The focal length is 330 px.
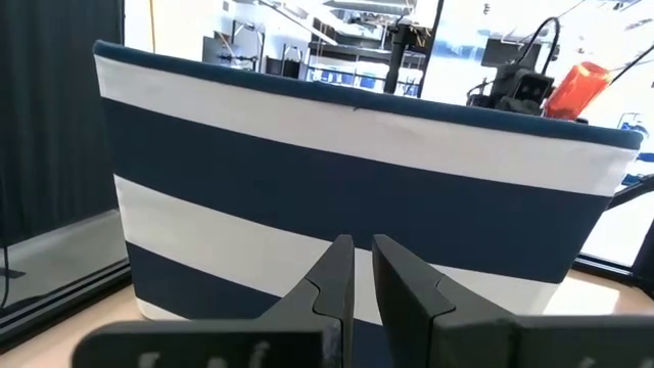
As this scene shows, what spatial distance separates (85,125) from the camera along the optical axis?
5.738 ft

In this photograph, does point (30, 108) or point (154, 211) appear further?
point (30, 108)

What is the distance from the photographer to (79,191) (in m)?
1.822

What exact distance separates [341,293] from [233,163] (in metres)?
0.185

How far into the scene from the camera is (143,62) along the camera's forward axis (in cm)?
23.2

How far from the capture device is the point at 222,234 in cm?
26.4

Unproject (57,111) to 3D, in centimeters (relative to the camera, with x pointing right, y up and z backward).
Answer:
(-134.0, 37.4, -161.1)

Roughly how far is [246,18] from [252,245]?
4.631 metres

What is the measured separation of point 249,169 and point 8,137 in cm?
185.0

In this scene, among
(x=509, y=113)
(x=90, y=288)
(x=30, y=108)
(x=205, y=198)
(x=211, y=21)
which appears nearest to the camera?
(x=509, y=113)

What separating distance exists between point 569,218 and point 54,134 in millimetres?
2094

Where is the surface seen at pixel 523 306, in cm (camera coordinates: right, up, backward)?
(13.1, -8.0, -22.1)

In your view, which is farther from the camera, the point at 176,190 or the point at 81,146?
the point at 81,146

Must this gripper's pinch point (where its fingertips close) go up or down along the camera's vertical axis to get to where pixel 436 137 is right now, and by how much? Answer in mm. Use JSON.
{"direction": "up", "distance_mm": 48}

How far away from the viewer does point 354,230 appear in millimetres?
224

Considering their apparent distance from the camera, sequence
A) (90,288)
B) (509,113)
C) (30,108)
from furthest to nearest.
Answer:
1. (30,108)
2. (90,288)
3. (509,113)

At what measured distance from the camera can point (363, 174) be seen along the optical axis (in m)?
0.206

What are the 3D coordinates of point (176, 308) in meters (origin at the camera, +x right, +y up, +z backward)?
(-0.151, -0.118, -0.322)

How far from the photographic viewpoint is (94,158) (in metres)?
1.847

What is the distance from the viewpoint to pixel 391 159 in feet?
0.649

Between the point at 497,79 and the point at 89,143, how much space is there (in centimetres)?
202.5

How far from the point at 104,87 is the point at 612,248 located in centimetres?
89.6

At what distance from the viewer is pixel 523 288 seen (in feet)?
0.709

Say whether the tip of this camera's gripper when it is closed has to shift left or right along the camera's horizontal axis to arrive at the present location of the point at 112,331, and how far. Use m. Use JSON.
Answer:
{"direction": "left", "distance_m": 0.034}

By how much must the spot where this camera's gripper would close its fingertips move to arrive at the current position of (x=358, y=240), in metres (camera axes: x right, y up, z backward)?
(0.009, -0.017, -0.117)

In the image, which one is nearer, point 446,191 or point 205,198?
point 446,191

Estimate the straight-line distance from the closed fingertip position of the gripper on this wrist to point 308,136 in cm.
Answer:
11.1
